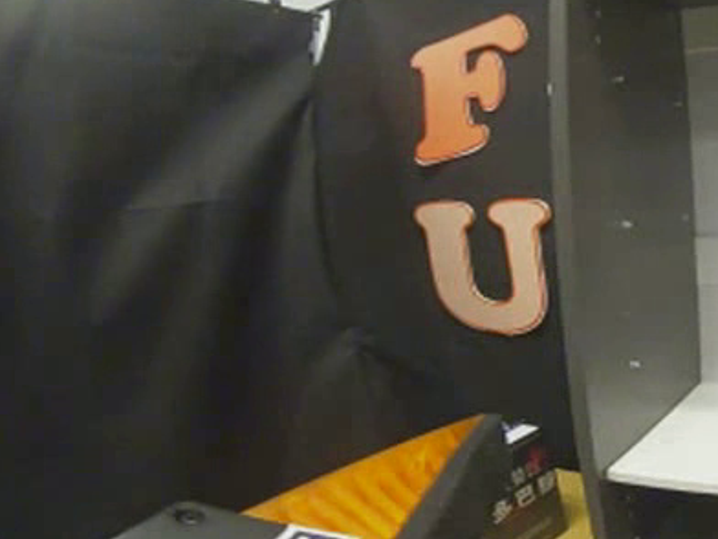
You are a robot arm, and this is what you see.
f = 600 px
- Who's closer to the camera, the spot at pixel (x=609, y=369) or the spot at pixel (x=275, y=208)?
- It's the spot at pixel (x=609, y=369).
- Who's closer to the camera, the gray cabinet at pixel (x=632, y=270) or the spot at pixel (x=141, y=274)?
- It's the gray cabinet at pixel (x=632, y=270).
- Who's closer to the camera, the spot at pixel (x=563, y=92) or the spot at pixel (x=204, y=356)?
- It's the spot at pixel (x=563, y=92).
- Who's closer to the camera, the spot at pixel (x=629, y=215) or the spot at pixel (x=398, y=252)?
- It's the spot at pixel (x=629, y=215).
